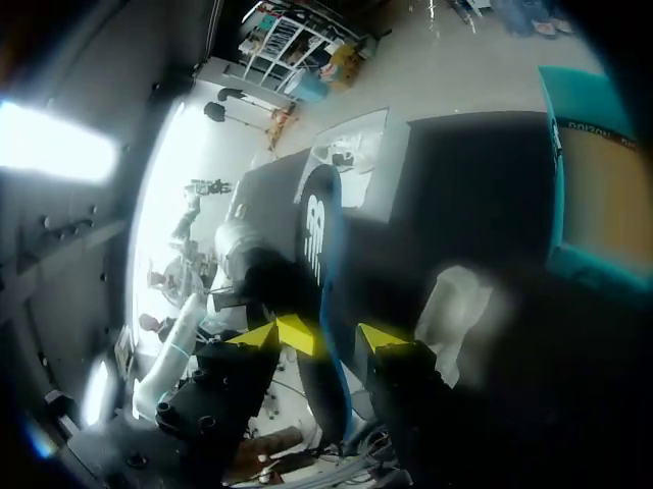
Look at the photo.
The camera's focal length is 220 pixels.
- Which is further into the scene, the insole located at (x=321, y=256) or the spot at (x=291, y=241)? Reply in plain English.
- Of the two, the insole located at (x=321, y=256) and the spot at (x=291, y=241), the farther is the spot at (x=291, y=241).
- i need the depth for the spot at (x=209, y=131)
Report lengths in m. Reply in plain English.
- From the viewpoint of this photo, the spot at (x=209, y=131) is 3.555 m away.
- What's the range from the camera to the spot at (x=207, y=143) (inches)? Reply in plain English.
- From where the picture was taken, the spot at (x=207, y=143) is about 141.7 in away.
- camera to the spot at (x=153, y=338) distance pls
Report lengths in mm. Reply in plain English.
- The distance between the lens and the spot at (x=153, y=338) is 3451 mm.
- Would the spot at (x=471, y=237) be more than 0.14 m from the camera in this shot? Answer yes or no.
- Yes
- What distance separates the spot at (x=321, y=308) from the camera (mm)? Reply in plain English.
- From the lens, the spot at (x=321, y=308) is about 130 mm away.
